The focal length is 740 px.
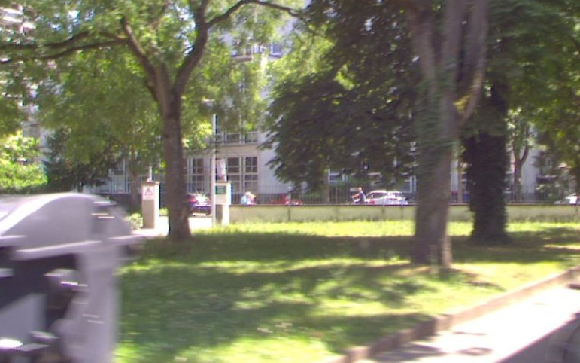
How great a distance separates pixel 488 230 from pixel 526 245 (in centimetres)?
95

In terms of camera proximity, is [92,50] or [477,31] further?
[92,50]

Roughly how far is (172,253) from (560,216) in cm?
1856

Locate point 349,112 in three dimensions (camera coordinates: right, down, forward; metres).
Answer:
(1.49, -1.64, 18.22)

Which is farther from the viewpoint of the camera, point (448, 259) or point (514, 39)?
point (514, 39)

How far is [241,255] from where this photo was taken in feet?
46.4

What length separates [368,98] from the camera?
20.8 meters

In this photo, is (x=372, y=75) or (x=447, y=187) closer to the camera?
(x=447, y=187)

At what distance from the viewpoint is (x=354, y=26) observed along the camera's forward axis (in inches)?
780

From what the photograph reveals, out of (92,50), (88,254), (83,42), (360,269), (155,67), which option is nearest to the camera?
(88,254)

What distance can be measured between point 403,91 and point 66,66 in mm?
8319

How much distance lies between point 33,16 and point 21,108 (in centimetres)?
643

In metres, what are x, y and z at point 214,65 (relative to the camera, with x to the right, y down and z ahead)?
(-2.30, -3.46, 22.95)

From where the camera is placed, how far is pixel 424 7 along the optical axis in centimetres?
1132

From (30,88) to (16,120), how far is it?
3608 mm

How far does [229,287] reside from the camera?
963 centimetres

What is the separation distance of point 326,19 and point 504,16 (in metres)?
5.90

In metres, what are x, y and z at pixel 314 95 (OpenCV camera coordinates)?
(0.66, -2.22, 19.68)

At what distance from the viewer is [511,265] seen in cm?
1210

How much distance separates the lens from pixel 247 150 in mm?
58838

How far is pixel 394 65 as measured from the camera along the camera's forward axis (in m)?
18.7

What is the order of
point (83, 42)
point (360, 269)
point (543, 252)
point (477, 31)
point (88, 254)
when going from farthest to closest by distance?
1. point (83, 42)
2. point (543, 252)
3. point (477, 31)
4. point (360, 269)
5. point (88, 254)

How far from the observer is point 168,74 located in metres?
16.9
